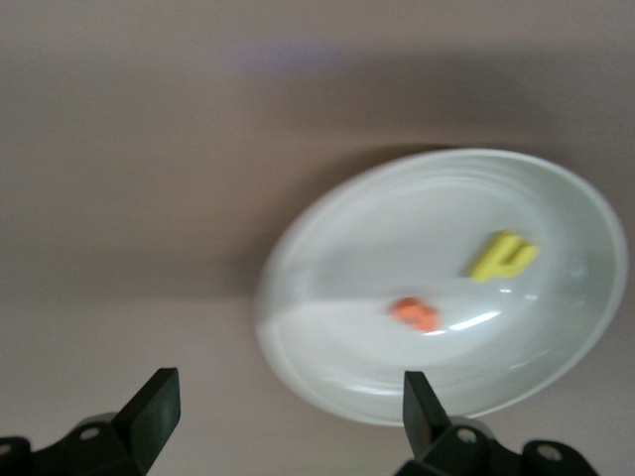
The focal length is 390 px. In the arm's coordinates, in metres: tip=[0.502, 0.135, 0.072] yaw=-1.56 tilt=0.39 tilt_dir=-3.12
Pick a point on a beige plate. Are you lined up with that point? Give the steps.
Beige plate: at (327, 258)
Spot straight below the gripper: (298, 285)
Error right in the image ≈ 0.017 m
Error up in the image ≈ 0.016 m
Image right, in the arm's axes = (cos(yaw), sin(yaw)) = (cos(-1.56), sin(-1.56)) = (0.011, -1.000)
Image up, in the arm's axes = (-sin(yaw), cos(yaw)) = (1.000, 0.011)
Move = error right * image right + error up * image up = 0.017 * (0.011, -1.000) + 0.016 * (1.000, 0.011) = (0.016, -0.017) m
Goal = tip + move = (0.502, 0.135) + (0.016, -0.017) = (0.518, 0.118) m
Distance to move = sqrt(0.016^2 + (-0.017)^2) = 0.023 m
Lined up (within 0.02 m)? 0.023 >= 0.02, so no
